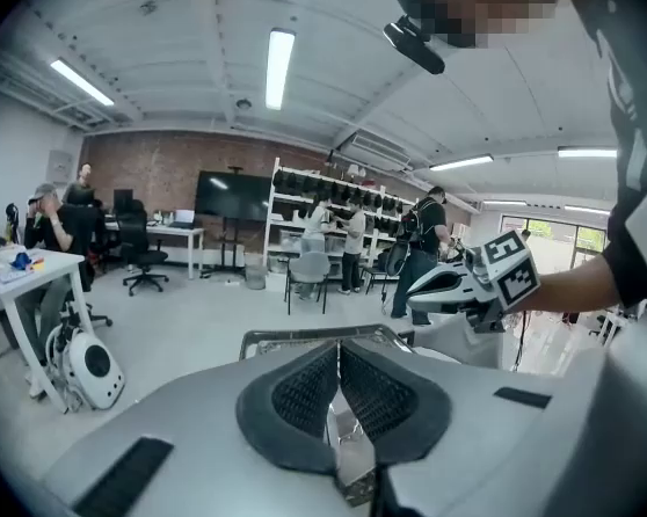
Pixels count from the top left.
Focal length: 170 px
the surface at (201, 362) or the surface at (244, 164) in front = The surface at (201, 362).
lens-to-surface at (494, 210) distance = 3.91 m.
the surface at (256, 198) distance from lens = 2.70 m.
